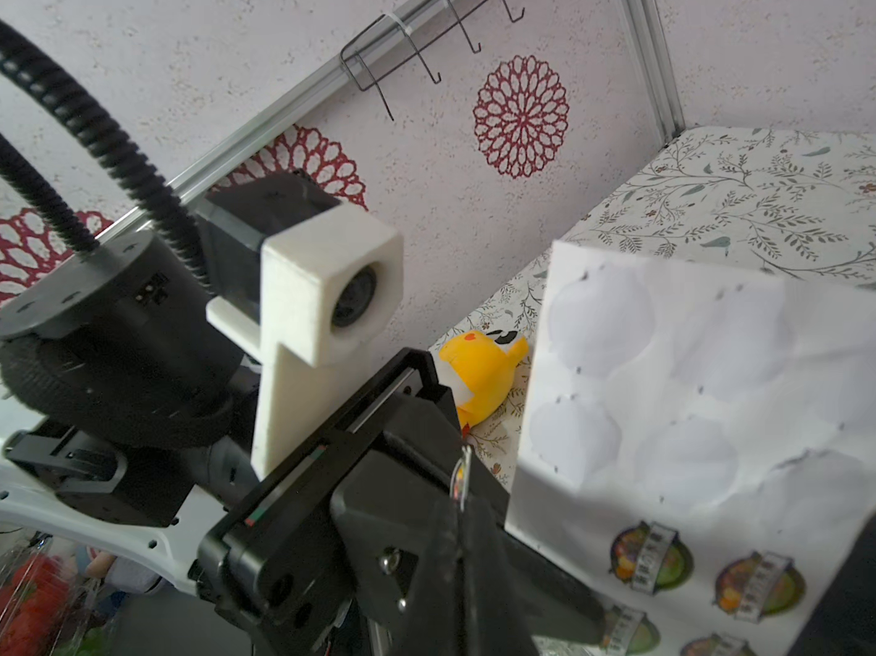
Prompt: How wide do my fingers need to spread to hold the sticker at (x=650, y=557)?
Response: 2.0cm.

